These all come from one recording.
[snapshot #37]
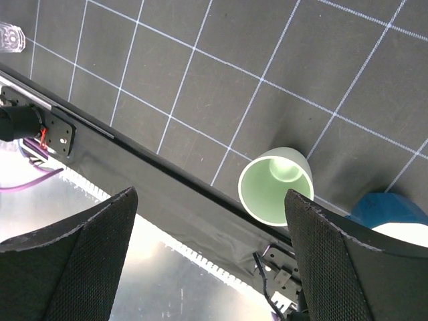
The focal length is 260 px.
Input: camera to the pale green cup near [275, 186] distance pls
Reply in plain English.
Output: Along the camera's viewing axis, the pale green cup near [275, 186] is 0.358 m out.
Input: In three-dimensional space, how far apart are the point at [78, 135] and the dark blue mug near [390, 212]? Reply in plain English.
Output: From the point at [78, 135] to the dark blue mug near [390, 212] it is 0.506 m.
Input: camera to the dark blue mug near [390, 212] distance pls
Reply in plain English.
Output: In this image, the depth of the dark blue mug near [390, 212] is roughly 0.253 m.
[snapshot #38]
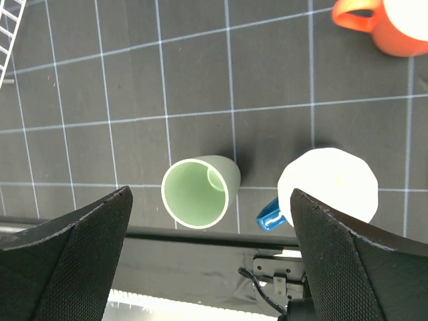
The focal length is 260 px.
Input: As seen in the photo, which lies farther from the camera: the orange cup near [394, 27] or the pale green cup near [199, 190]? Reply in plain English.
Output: Of the two, the orange cup near [394, 27] and the pale green cup near [199, 190], the farther is the pale green cup.
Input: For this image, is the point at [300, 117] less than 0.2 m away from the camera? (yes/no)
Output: No
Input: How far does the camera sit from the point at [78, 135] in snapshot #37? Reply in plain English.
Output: Looking through the camera, the point at [78, 135] in snapshot #37 is about 0.497 m away.
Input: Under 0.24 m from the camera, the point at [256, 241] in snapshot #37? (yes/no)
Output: No
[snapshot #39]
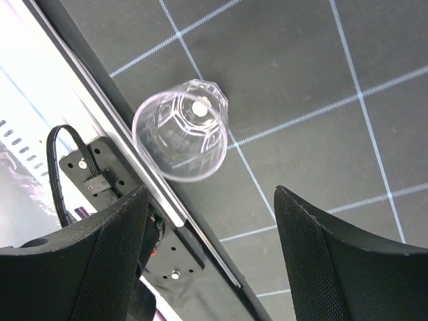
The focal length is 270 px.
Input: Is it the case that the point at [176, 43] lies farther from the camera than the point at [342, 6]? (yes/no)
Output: Yes
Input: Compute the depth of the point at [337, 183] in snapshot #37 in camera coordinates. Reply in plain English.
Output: The photo places the point at [337, 183] in snapshot #37 at a depth of 0.348 m.
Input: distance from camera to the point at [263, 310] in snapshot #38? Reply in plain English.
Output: The camera sees the point at [263, 310] in snapshot #38 at a depth of 0.388 m.
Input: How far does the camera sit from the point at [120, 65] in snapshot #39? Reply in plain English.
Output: The estimated depth of the point at [120, 65] in snapshot #39 from the camera is 0.235 m.
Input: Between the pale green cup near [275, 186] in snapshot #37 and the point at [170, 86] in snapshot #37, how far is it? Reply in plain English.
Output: Measured in 3D, the distance from the point at [170, 86] in snapshot #37 to the pale green cup near [275, 186] in snapshot #37 is 0.219 m.
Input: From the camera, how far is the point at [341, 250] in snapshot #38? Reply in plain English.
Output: From the lens, the point at [341, 250] in snapshot #38 is about 0.089 m away.
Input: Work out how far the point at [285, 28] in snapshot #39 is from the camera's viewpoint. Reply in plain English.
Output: The camera sees the point at [285, 28] in snapshot #39 at a depth of 0.199 m.
